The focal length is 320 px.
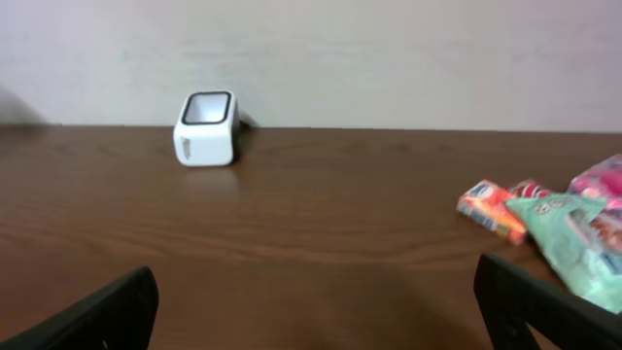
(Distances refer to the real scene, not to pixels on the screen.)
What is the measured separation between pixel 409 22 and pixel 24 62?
714 millimetres

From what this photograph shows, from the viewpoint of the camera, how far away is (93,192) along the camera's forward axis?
1.436 ft

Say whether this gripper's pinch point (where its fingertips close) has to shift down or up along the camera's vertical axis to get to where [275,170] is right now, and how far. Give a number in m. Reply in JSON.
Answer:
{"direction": "up", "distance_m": 0.039}

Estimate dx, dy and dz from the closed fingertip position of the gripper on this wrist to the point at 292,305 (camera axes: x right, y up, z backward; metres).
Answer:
(-0.014, -0.081, -0.182)

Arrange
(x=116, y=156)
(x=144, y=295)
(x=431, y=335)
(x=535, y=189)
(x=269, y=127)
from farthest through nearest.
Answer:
(x=269, y=127) > (x=116, y=156) > (x=535, y=189) > (x=431, y=335) > (x=144, y=295)

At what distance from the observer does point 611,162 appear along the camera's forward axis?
0.363 m

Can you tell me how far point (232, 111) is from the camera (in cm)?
49.5

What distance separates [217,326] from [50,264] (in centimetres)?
20.6

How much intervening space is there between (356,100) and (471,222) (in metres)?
0.296

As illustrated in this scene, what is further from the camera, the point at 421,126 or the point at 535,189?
the point at 421,126

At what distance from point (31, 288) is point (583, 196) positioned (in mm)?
560

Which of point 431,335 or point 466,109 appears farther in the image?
point 466,109

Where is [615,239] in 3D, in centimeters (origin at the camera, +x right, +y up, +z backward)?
(29.9, -6.4, -30.4)

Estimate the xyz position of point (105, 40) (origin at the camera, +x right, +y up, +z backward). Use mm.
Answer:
(-365, 240, -562)

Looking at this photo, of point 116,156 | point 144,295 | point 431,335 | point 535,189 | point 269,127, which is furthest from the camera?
point 269,127

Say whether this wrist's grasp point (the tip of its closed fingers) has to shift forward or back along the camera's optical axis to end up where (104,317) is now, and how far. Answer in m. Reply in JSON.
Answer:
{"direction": "back", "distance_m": 0.026}

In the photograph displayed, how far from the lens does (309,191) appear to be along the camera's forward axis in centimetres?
42.7

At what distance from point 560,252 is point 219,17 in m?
0.559

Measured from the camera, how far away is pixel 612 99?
0.526m

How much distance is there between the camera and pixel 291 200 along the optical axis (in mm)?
411

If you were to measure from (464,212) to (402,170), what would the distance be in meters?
0.115

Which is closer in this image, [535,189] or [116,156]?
[535,189]

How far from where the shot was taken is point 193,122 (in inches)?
18.58

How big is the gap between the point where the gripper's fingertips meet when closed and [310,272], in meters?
0.222

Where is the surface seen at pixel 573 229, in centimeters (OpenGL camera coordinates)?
(24.7, -5.2, -29.0)

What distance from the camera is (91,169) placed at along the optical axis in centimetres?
49.5

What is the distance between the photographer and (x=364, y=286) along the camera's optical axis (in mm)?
292
